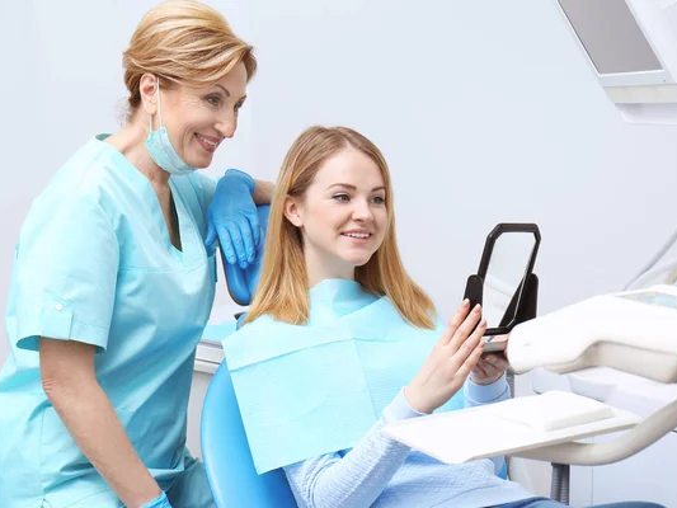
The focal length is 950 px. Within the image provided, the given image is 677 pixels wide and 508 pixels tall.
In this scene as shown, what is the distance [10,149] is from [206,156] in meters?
1.43

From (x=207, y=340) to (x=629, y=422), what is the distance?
136cm

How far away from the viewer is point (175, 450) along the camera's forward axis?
1740 mm

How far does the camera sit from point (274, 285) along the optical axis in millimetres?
1665

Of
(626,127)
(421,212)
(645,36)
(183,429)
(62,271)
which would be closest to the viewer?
(645,36)

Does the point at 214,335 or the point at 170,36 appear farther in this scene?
the point at 214,335

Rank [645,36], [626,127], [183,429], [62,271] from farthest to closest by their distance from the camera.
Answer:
1. [626,127]
2. [183,429]
3. [62,271]
4. [645,36]

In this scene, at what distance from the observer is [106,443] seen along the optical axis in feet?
4.88

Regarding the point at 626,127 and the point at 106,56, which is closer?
the point at 626,127

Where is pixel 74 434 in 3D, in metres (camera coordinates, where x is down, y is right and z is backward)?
(0.29, -0.42, -1.50)

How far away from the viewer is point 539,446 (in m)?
1.01

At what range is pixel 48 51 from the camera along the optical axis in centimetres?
288

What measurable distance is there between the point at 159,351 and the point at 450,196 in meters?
1.17

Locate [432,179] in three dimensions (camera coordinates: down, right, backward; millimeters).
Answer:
(-206, 261, -2621)

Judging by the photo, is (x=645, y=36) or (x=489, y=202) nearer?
(x=645, y=36)

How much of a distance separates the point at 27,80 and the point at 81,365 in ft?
5.37

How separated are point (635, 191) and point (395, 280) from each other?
0.74m

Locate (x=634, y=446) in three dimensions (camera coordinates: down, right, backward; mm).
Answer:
(211, 325, -1032)

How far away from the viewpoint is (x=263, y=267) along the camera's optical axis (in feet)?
5.55

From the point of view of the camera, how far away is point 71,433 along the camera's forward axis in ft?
4.94

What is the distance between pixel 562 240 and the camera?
2346 millimetres

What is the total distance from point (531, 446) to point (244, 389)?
66 centimetres

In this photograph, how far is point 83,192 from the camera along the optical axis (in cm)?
154
